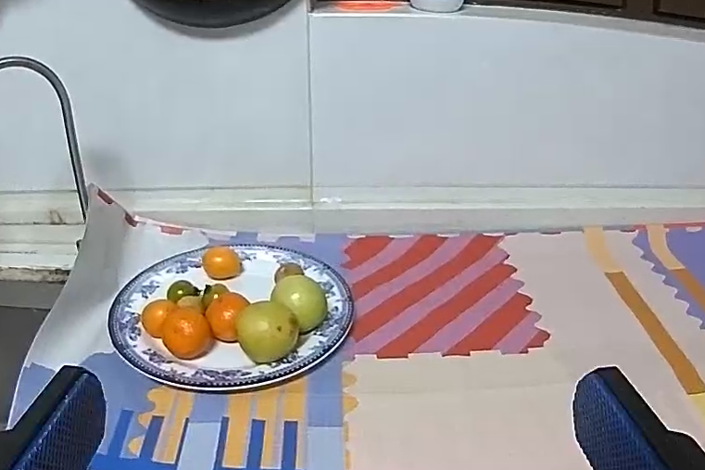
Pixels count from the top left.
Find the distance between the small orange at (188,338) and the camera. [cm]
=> Approx. 43.4 centimetres
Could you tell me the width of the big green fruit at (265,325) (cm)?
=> Approx. 4.8 centimetres
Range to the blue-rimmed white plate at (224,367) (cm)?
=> Approx. 43.6 centimetres
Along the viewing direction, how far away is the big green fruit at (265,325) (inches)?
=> Approx. 16.6 inches
